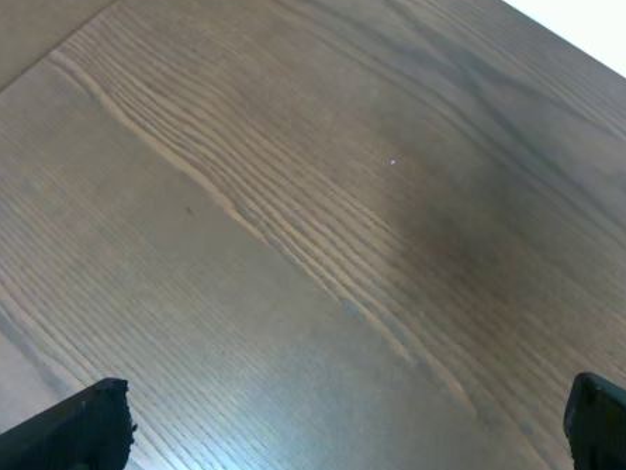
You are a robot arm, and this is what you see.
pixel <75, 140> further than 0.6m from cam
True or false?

False.

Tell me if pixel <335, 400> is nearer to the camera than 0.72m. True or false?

True.

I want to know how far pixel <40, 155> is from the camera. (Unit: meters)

The camera is 0.424m from pixel <40, 155>.

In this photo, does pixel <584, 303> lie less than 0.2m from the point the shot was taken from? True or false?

False.

